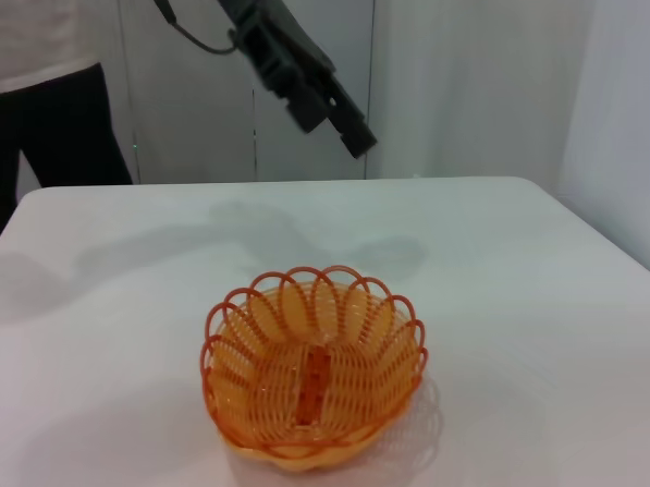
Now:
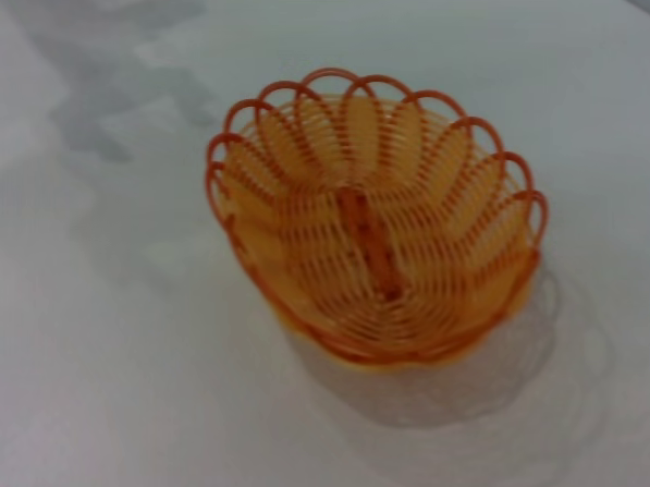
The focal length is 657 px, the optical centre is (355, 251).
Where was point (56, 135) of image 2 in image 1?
[164, 381]
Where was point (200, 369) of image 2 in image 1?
out of view
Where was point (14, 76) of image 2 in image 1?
[140, 315]
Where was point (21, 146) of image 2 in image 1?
[132, 388]
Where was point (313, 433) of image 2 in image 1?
out of view
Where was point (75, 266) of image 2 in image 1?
out of view
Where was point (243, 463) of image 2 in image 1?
out of view
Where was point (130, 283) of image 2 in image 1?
out of view
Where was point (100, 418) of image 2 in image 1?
out of view
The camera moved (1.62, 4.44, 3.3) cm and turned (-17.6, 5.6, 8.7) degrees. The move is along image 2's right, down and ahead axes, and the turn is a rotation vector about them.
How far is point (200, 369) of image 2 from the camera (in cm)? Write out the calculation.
Match in image 1: out of view, so can't triangulate
Estimated depth ≈ 29.3 cm
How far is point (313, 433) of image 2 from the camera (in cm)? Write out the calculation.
Match in image 1: out of view, so can't triangulate
Estimated depth ≈ 27.2 cm
